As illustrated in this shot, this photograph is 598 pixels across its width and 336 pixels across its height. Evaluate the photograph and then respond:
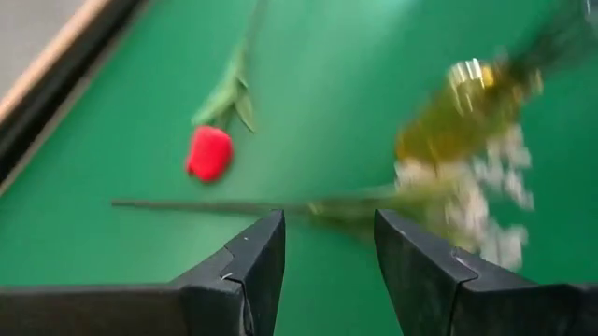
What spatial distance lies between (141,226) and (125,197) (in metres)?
0.029

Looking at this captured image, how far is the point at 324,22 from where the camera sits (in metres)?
0.361

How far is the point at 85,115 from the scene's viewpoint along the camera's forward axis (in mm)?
271

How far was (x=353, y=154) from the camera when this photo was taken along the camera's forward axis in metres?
0.302

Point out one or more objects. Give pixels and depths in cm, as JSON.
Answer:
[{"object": "red bud", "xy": [207, 153], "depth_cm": 25.5}]

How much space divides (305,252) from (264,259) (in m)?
0.196

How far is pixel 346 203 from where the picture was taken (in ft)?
0.915

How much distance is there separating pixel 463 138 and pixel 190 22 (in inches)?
11.73

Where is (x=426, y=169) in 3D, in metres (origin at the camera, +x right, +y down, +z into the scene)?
(0.100, -0.001, 0.243)

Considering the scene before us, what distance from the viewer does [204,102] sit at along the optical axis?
0.295 m

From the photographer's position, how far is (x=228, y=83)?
292 millimetres

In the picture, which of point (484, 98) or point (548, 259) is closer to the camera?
point (484, 98)

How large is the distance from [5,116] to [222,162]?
0.178 meters

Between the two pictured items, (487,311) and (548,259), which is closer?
(487,311)

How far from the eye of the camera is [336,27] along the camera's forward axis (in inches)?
14.24

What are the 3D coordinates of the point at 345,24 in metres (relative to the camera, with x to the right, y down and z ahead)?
(0.052, -0.178, 0.366)

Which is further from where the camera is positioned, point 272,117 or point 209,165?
point 272,117

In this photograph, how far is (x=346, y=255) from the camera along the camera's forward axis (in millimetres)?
265
